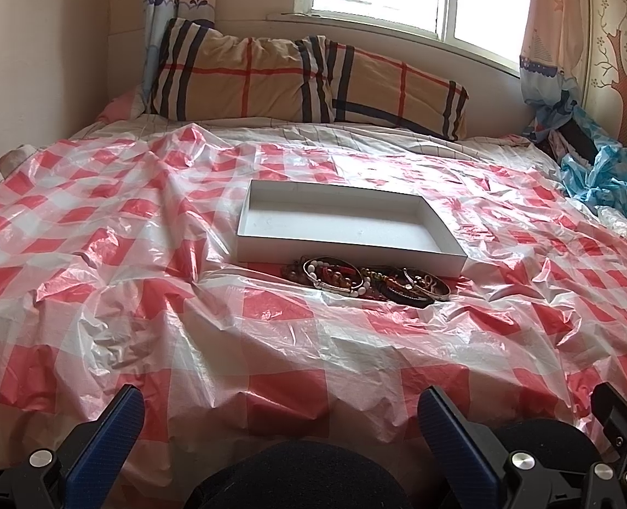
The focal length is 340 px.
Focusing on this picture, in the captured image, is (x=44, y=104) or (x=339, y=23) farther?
(x=339, y=23)

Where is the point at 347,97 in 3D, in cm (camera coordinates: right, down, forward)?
(13.3, -57.5, 113.4)

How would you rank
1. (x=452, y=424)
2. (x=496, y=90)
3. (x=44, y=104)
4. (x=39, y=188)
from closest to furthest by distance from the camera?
1. (x=452, y=424)
2. (x=39, y=188)
3. (x=44, y=104)
4. (x=496, y=90)

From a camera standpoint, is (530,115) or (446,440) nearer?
(446,440)

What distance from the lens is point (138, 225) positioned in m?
0.411

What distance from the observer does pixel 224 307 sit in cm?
26.3

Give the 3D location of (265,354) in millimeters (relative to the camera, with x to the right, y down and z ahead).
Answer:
(-32, 68, 223)

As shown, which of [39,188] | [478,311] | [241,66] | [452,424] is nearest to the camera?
[452,424]

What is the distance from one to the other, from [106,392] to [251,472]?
0.141m

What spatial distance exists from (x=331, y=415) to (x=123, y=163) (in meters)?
0.729

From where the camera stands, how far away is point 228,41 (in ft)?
3.294

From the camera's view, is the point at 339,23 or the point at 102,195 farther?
the point at 339,23

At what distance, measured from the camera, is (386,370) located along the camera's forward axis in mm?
224

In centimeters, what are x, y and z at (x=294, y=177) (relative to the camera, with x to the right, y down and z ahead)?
(-3.6, -15.9, 67.7)

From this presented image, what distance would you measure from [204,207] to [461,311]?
0.383m

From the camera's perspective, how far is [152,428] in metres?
0.190

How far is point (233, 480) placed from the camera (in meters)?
0.134

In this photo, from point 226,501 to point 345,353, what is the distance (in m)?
0.133

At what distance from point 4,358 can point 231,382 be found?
0.201m

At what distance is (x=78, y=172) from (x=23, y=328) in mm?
541

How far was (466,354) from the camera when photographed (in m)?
0.255

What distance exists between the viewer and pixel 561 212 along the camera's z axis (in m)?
0.701

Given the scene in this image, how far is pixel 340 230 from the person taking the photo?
0.483 m
